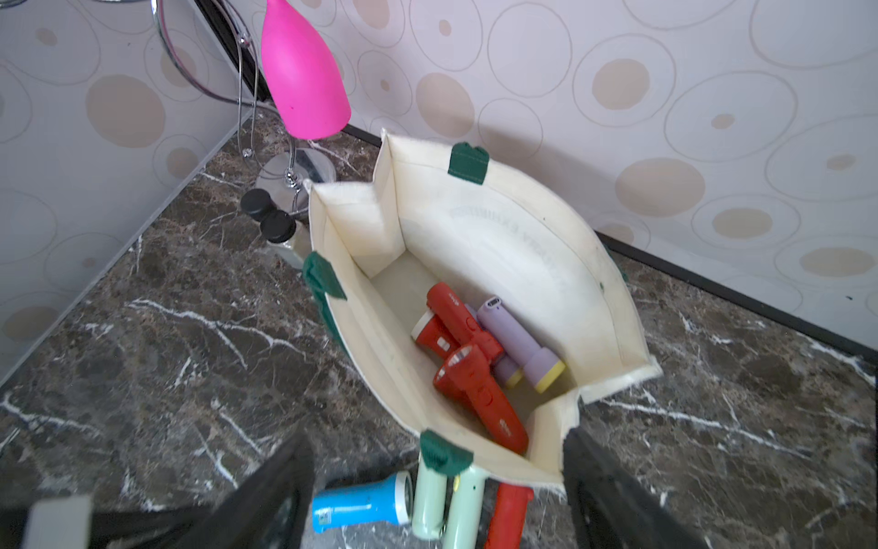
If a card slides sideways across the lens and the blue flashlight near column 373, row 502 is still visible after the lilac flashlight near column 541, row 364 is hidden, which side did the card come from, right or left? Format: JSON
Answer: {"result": "right"}
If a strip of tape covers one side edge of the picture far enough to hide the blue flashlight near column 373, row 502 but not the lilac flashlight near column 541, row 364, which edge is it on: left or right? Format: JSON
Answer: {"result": "left"}
